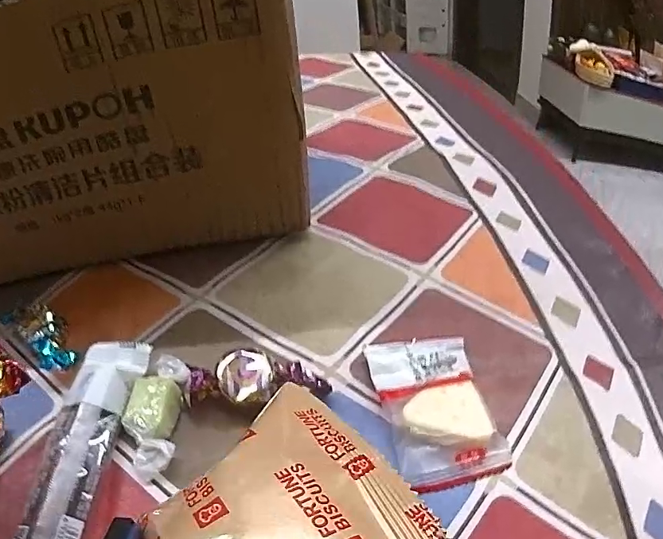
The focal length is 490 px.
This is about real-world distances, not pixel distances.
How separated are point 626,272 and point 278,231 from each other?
19.5 cm

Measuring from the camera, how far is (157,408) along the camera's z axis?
0.17 m

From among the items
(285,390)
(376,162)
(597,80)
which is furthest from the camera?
(597,80)

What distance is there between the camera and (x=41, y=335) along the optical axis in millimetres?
189

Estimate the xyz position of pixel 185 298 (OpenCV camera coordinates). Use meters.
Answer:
(-0.068, 0.012, 0.224)

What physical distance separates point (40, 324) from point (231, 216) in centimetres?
10.5

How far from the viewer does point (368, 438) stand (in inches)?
6.58

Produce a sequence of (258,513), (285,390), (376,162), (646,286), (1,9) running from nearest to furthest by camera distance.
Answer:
(258,513)
(285,390)
(1,9)
(646,286)
(376,162)

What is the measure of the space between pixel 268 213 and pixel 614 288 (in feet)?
0.61

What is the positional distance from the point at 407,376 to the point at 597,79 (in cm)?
209.6

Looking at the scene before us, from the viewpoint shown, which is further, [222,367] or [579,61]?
[579,61]

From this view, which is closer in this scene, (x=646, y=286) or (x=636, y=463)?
(x=636, y=463)

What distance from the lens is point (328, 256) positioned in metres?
0.25

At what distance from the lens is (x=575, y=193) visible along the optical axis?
0.980ft

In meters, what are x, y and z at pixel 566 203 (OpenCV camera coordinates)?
(0.151, -0.050, 0.291)

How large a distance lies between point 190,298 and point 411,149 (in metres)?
0.20

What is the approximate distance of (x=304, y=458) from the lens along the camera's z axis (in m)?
0.10

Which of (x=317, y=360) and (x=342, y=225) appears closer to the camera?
(x=317, y=360)

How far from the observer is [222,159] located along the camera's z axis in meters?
0.22

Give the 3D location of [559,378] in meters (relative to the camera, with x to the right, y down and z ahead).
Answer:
(0.098, 0.040, 0.190)

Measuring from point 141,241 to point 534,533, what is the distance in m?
0.22

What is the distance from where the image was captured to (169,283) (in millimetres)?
233

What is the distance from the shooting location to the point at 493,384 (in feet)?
0.61
